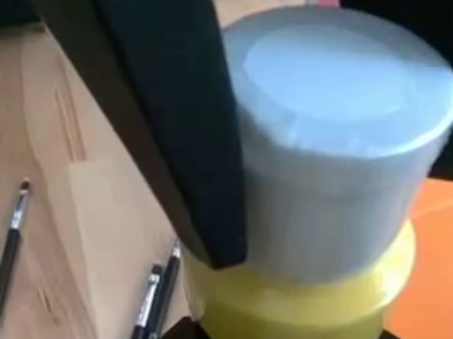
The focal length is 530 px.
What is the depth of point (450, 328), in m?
0.248
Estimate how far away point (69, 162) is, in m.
0.318
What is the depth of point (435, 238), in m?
0.281
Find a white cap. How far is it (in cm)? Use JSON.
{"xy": [344, 85], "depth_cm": 5.2}
